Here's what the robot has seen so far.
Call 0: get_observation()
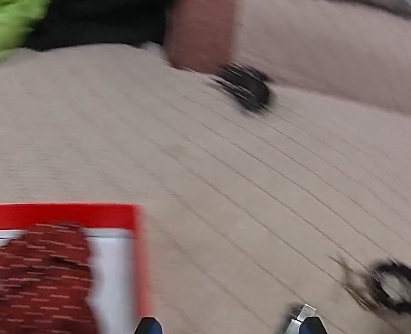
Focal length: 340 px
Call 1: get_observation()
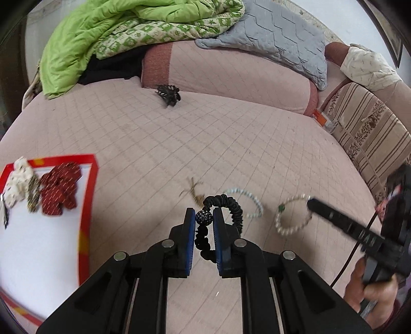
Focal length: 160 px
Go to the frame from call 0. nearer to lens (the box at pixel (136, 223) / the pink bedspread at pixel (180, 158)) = box
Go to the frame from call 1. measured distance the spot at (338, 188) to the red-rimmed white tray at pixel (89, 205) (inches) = 22.1
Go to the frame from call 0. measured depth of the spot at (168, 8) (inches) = 21.5
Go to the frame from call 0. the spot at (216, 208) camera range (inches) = 10.6
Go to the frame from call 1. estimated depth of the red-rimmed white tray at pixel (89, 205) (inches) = 6.6
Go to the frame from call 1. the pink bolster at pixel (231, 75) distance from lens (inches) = 19.0
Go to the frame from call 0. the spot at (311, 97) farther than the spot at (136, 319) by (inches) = 13.1
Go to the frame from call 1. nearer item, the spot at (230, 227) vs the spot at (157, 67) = spot at (230, 227)
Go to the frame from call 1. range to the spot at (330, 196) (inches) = 11.9
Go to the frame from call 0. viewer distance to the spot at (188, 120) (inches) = 15.0
